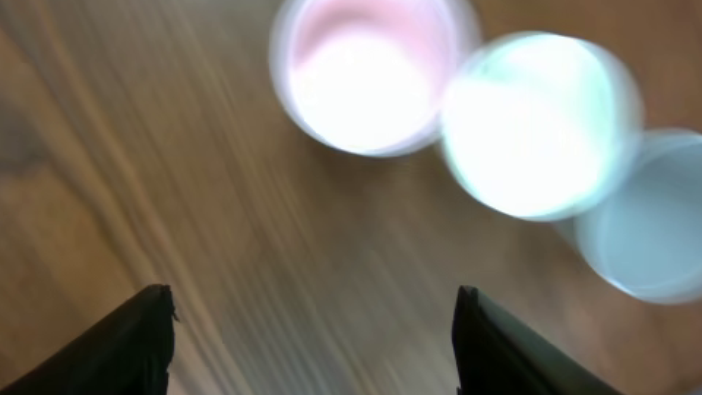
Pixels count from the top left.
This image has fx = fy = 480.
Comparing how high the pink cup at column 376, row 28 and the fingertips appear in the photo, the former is higher.
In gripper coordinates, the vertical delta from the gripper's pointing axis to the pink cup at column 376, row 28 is 0.5 inches up.
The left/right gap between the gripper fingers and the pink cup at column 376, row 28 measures 1.4 inches to the right.
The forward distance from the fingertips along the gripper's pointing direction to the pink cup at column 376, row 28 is 7.7 inches.
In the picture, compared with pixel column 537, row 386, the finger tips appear higher.
